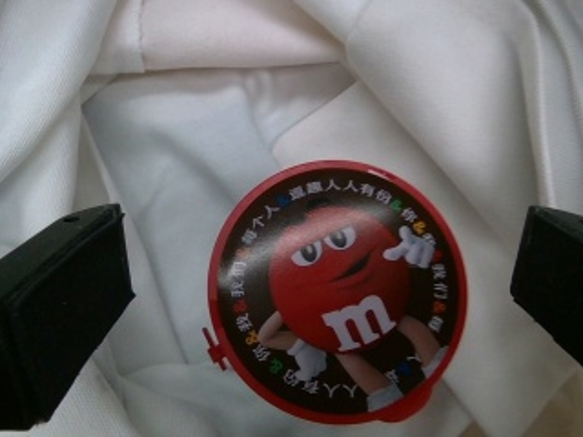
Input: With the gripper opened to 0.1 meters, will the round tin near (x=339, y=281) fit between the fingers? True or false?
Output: True
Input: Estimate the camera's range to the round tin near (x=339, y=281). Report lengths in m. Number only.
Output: 0.094
